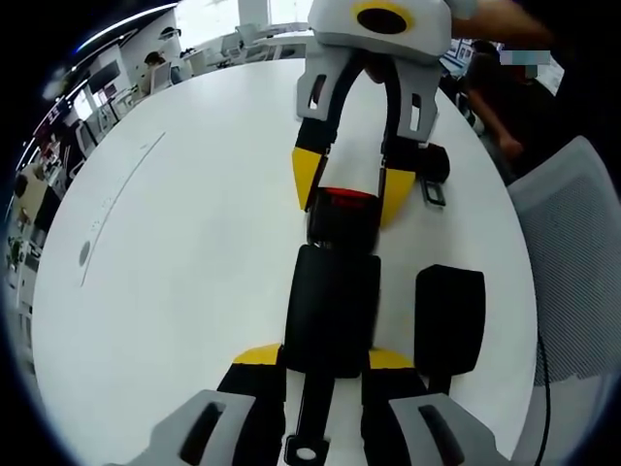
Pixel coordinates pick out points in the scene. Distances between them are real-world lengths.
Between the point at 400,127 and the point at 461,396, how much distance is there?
0.756ft

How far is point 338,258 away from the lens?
0.129 metres

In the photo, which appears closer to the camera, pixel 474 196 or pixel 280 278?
pixel 280 278

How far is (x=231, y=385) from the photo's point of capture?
6.3cm

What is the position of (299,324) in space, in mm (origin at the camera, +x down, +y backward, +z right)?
(42, -106, -11)

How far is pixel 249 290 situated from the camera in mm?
149

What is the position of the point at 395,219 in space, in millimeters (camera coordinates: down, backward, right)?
(-25, -178, 70)

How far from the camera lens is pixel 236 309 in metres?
0.142

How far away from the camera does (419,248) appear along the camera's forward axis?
16.7 centimetres

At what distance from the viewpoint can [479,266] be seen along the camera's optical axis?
16.2 cm

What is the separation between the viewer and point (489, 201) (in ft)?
0.651

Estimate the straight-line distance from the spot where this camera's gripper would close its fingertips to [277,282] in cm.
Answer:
6.0

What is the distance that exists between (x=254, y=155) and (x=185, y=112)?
25.7 cm

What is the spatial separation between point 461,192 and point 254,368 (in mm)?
264

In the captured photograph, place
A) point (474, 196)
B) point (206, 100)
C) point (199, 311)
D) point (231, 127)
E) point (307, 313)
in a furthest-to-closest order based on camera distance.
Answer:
point (206, 100)
point (231, 127)
point (474, 196)
point (199, 311)
point (307, 313)

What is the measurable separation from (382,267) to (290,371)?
0.349ft

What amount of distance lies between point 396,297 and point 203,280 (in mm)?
157

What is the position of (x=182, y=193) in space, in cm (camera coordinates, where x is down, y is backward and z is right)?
(-5.9, -18.6, -15.1)

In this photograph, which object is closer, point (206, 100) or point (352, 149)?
point (352, 149)

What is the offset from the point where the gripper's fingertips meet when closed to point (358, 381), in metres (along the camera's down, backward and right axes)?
(0.038, -0.008, 0.025)

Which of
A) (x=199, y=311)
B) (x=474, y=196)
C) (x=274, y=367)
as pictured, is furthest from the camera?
(x=474, y=196)

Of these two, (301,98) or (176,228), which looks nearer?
(301,98)

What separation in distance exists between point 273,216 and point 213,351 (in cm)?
12.4

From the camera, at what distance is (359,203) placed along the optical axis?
6.09 inches

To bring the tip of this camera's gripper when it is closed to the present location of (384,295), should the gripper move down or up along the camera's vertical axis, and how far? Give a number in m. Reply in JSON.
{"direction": "up", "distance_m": 0.021}

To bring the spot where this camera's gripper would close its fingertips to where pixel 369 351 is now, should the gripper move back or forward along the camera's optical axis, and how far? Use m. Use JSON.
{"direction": "back", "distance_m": 0.021}

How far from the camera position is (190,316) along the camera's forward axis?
5.38 inches
